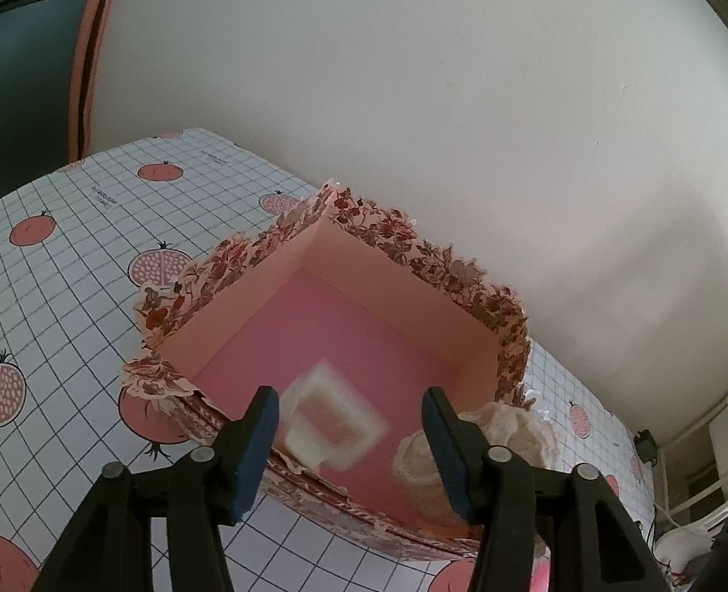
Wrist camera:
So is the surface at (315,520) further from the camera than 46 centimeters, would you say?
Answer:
no
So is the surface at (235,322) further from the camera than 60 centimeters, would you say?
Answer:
no
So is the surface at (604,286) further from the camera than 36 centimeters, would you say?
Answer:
yes
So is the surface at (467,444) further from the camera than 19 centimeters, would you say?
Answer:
no
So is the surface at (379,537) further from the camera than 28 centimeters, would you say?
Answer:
no
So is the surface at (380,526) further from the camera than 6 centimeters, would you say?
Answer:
yes
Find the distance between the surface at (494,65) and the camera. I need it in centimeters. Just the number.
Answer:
36.7
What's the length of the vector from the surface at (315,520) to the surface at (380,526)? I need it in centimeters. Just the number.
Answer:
8.2
